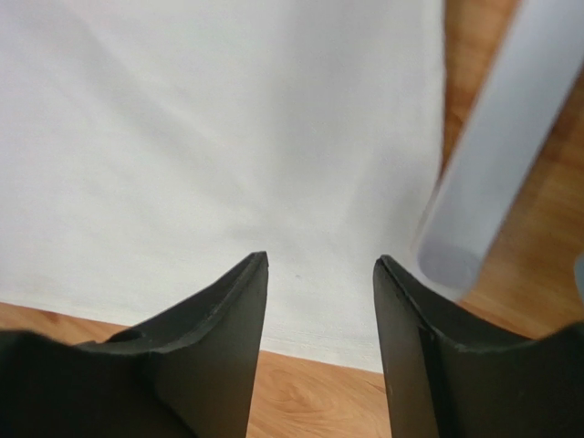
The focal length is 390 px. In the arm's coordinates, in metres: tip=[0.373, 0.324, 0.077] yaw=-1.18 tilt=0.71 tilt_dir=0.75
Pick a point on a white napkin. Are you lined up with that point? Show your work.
White napkin: pixel (174, 134)
Going straight down, the gripper lands at: (353, 224)
Offset right in the image ≈ -0.106 m
Offset up in the image ≈ 0.047 m
Image right, in the arm's axes = (cos(yaw), sin(yaw)) = (cos(-1.18), sin(-1.18)) = (0.381, -0.925)
Image up, in the arm's axes = (-sin(yaw), cos(yaw)) = (0.925, 0.381)
Move = offset right * image right + offset up * image up = -0.106 * (0.381, -0.925) + 0.047 * (0.925, 0.381) = (0.003, 0.116) m
New position = tip + move = (0.373, 0.324) + (0.003, 0.116) = (0.376, 0.440) m
Distance to move = sqrt(0.003^2 + 0.116^2) = 0.116 m
Lined up (within 0.02 m)? 0.116 >= 0.02, so no
